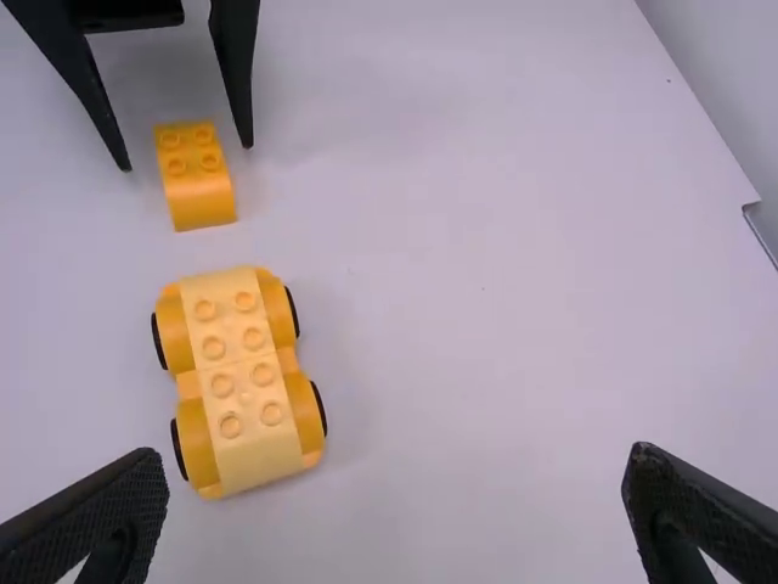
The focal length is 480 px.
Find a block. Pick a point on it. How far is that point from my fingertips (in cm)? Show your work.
Where the fingertips would meet: at (394, 472), depth ~ 9.5 cm
Block: at (190, 157), depth ~ 23.7 cm
Ahead = object depth - fingertip depth = 23.7 - 9.5 = 14.2 cm
Right of the fingertips ~ -10.1 cm
Down from the fingertips ~ -10.5 cm
Distance = sqrt(ahead**2 + right**2 + down**2) = sqrt(14.2**2 + (-10.1)**2 + (-10.5)**2) = 20.3 cm
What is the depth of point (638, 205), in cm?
34.2
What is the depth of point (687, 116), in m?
0.398
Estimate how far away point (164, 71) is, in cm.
28.1
